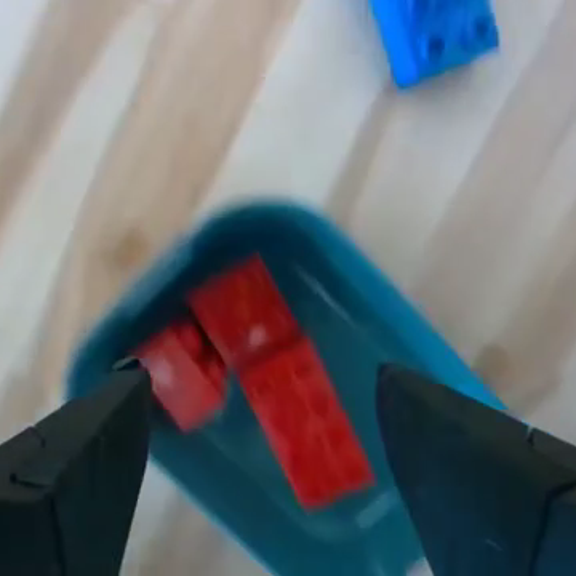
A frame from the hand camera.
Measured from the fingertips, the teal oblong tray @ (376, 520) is 132 millimeters away.
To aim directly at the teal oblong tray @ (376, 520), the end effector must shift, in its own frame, down.
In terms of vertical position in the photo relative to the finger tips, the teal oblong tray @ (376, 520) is further down.
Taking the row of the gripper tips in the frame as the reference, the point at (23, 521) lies below it.
